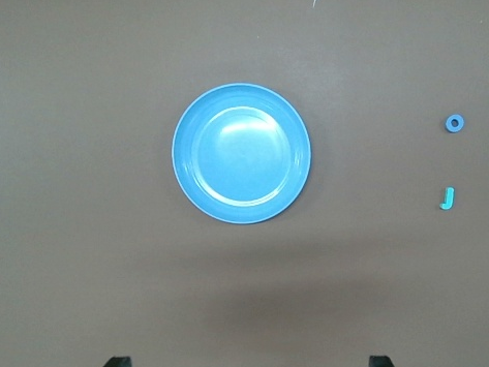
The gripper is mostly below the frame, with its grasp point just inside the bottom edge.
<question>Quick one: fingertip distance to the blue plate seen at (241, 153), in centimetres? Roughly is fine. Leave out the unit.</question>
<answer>45</answer>
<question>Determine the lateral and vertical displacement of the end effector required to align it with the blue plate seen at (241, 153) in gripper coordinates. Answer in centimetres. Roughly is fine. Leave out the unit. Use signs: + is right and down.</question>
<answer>(-4, -11)</answer>
